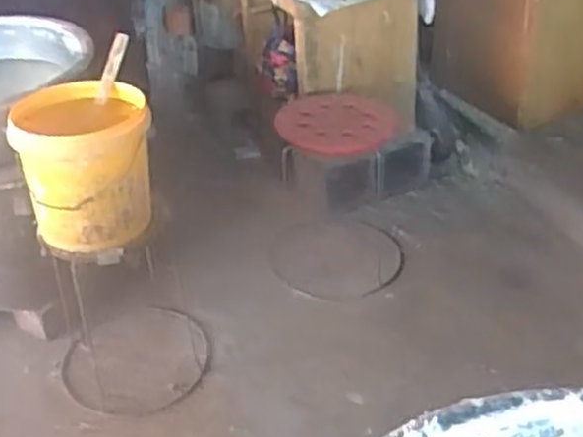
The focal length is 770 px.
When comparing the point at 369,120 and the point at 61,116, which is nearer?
the point at 61,116

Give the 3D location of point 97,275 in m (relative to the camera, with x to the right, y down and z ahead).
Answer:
(-0.483, 0.141, 1.896)

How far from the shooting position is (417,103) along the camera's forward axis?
2235mm

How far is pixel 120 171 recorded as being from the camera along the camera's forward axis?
1373mm

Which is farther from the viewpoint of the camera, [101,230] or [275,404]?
[275,404]

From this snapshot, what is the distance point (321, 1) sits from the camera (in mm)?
1964

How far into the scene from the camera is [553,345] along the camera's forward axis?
1.903m

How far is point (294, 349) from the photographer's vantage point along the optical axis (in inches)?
71.88

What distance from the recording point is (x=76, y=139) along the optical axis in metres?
1.312

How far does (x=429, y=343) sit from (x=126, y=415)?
74.8cm

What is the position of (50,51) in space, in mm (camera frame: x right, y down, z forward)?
(-593, -411, 1838)

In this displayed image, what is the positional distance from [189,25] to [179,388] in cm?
139.6

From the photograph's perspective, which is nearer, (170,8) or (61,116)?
(61,116)

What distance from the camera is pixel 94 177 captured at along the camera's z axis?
136.2 cm

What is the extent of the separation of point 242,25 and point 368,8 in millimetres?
590

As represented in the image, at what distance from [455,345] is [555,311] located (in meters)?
0.286

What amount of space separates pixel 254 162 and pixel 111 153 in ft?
4.129

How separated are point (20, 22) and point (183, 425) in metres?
1.041

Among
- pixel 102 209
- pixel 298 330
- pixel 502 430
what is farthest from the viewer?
pixel 298 330

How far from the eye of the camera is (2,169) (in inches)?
60.59

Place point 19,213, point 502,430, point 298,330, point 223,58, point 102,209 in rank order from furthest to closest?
point 223,58
point 298,330
point 19,213
point 102,209
point 502,430

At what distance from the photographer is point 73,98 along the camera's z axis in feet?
4.985

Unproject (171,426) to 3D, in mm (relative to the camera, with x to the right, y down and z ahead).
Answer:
(-255, 439, 1640)
